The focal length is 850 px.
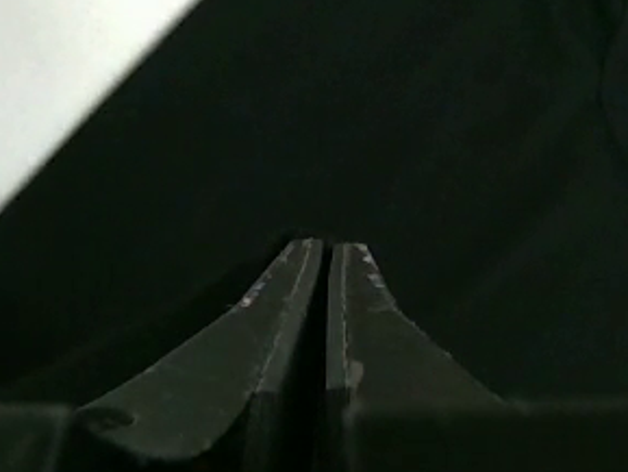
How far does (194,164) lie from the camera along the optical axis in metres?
0.28

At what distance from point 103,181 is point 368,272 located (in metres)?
0.16

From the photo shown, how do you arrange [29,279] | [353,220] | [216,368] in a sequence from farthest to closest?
[353,220] > [29,279] > [216,368]

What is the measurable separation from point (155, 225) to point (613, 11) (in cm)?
24.5

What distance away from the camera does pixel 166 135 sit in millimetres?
275

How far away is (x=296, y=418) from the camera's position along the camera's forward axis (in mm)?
105

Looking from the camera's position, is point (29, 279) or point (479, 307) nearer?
point (29, 279)

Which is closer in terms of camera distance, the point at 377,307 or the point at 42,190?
the point at 377,307

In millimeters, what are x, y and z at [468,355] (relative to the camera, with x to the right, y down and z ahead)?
(61, 47, 336)

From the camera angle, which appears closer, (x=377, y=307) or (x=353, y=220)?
(x=377, y=307)

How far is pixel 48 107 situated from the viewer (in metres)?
0.26

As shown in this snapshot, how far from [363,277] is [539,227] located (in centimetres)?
25.4

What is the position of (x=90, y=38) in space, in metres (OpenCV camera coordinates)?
(-0.070, -0.062, 0.264)

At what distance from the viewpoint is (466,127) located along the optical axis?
0.34 m

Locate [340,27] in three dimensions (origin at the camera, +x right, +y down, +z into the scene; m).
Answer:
(0.010, -0.077, 0.309)

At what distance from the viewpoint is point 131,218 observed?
0.27m

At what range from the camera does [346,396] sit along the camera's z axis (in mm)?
82

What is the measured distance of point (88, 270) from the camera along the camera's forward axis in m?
0.26

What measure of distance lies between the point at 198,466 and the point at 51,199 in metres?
0.23

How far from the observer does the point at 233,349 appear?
0.10 meters

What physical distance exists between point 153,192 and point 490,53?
0.514 ft

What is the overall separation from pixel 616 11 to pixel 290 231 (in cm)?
20.5

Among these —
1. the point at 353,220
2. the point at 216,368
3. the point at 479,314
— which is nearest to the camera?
the point at 216,368
